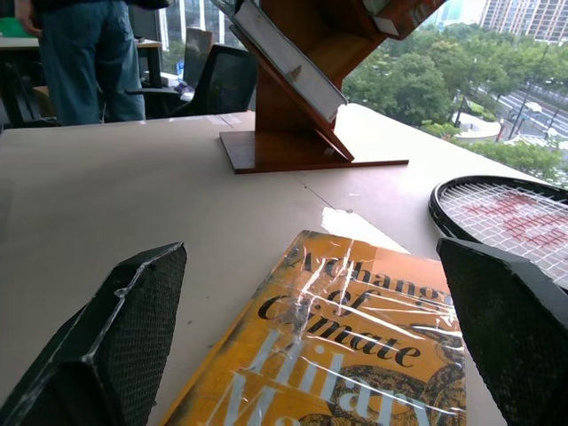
| point x=364, y=50-point x=161, y=308 closer to camera | point x=161, y=308 |
| point x=518, y=325 camera range | 2.6 inches |
| point x=287, y=185 distance to camera | 19.7 inches |
| distance between point x=161, y=308 and point x=364, y=50 | 19.8 inches |
| less depth (point x=343, y=160 vs point x=242, y=242) | point x=242, y=242 |
| distance from camera to point x=348, y=370 | 8.8 inches |
| point x=518, y=325 to point x=287, y=185 dist | 17.3 inches |
